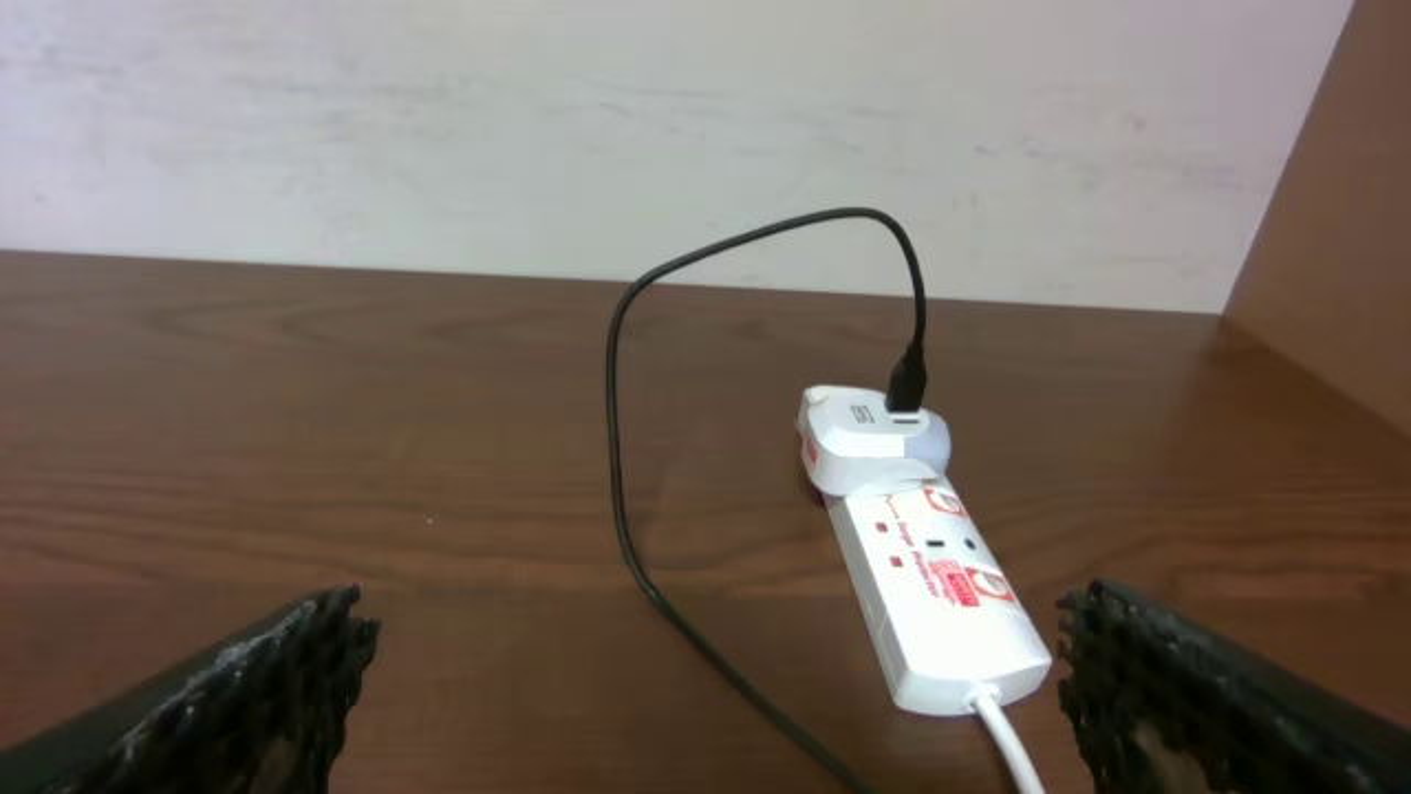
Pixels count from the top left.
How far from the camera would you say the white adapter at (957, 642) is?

0.272 m.

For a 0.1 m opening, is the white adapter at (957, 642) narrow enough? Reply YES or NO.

YES.

